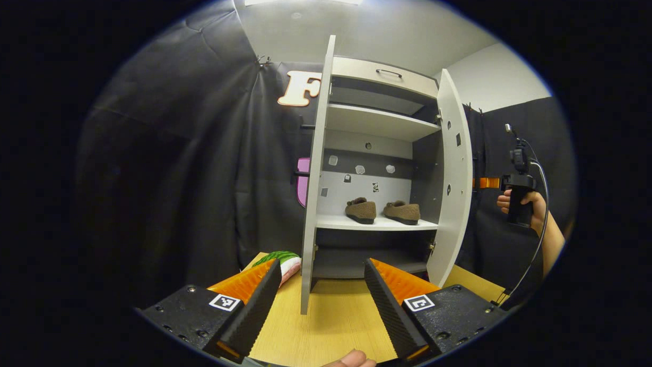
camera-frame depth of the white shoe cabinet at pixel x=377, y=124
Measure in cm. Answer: roughly 62.9 cm
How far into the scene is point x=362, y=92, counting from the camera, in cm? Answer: roughly 62.3 cm
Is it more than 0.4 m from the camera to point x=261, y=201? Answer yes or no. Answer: yes
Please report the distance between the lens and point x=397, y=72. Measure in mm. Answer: roughly 524 mm
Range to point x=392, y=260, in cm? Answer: roughly 57.0 cm
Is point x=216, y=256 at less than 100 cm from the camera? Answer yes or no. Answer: yes
